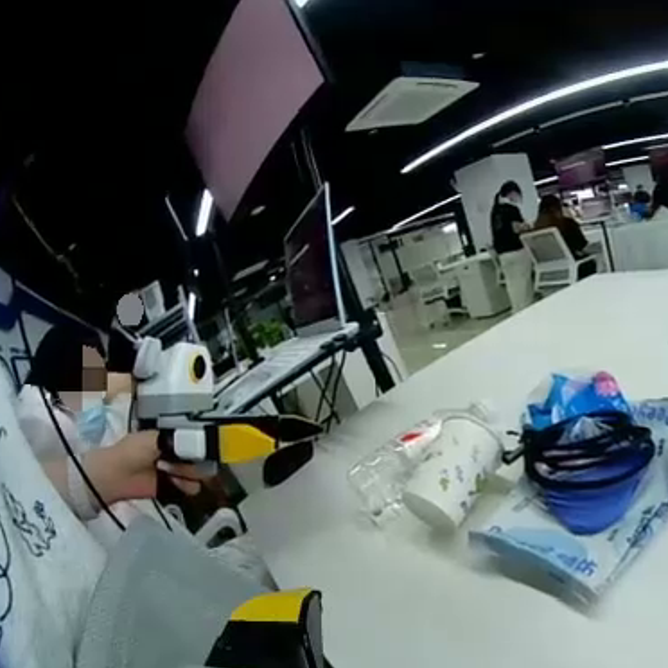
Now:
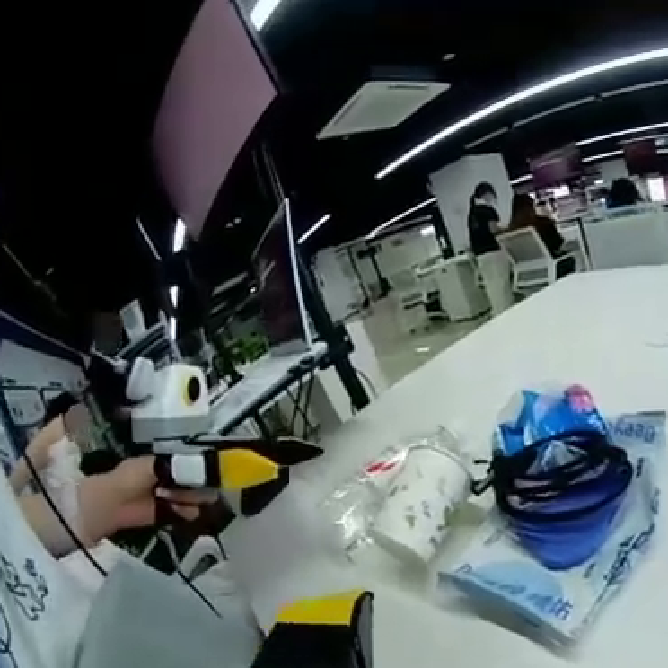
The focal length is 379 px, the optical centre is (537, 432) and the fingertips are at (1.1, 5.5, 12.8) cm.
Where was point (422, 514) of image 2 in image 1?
[456, 478]
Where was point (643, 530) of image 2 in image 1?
[664, 501]
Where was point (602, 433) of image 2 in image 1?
[626, 414]
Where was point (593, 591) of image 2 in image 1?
[616, 553]
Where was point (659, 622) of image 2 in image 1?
out of view
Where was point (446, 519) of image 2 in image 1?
[477, 486]
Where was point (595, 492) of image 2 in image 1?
[620, 465]
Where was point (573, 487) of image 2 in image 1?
[600, 459]
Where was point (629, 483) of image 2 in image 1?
[651, 460]
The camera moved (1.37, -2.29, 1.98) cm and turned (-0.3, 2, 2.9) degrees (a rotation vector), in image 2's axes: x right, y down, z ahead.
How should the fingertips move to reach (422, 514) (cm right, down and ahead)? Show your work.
In image 1: (456, 478)
Lens distortion: too large to triangulate
Depth by eye ≈ 26.6 cm
Right of the camera ≈ -8.4 cm
Down from the camera ≈ 6.0 cm
From the fingertips = (right, down, depth) − fingertips = (-8.4, 6.0, 26.6) − (1.1, 5.5, 12.8) = (-9.5, 0.5, 13.8) cm
Between the fingers? no
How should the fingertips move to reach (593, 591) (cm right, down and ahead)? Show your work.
In image 1: (616, 553)
Lens distortion: too large to triangulate
Depth by eye ≈ 21.6 cm
Right of the camera ≈ 3.4 cm
Down from the camera ≈ 9.8 cm
From the fingertips = (right, down, depth) − fingertips = (3.4, 9.8, 21.6) − (1.1, 5.5, 12.8) = (2.3, 4.3, 8.8) cm
Between the fingers? no
